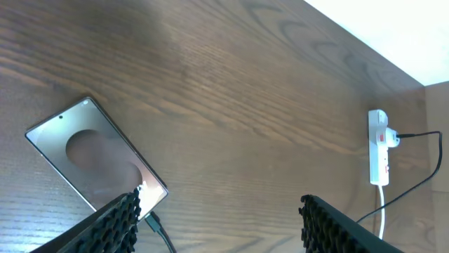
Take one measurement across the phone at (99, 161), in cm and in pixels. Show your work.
Actual size ≈ 16.3 cm
Opposite edges: (56, 114), (147, 214)
Apparent size = √((147 - 56)² + (214 - 114)²) = 135 px
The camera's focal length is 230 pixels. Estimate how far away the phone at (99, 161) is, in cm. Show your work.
Depth = focal length · actual size / apparent size = 230 · 16.3 / 135 = 27.8 cm
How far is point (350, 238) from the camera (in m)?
0.062
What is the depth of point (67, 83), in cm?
27.6
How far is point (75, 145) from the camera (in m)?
0.266
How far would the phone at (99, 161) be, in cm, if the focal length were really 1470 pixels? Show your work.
Depth = focal length · actual size / apparent size = 1470 · 16.3 / 135 = 177.5 cm
